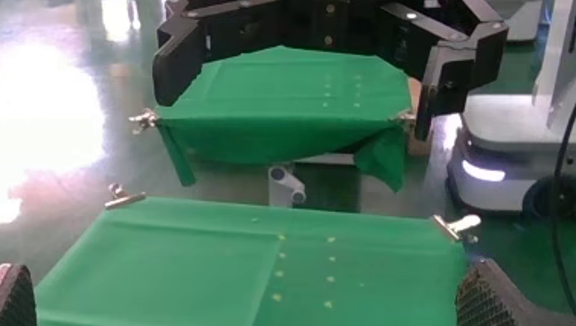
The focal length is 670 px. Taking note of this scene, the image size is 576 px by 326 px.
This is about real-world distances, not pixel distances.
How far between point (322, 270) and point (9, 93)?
9.809 feet

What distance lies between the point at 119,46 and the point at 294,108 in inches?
119.35

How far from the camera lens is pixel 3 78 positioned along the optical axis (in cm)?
368.0

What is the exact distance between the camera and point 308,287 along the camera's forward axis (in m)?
0.928

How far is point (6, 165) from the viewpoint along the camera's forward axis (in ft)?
9.014

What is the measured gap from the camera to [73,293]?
864 mm

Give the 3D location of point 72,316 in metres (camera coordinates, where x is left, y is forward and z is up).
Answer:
(0.282, 0.824, -0.199)

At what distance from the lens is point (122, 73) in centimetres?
384.8

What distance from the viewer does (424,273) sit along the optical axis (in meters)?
0.983

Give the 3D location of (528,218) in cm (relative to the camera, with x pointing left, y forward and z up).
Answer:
(-80.1, 235.4, -19.7)

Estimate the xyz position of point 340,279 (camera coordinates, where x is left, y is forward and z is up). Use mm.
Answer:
(-72, 950, -167)

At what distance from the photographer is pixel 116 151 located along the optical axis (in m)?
2.930

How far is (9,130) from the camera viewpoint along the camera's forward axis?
3.082 m

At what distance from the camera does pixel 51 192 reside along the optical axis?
8.453 ft
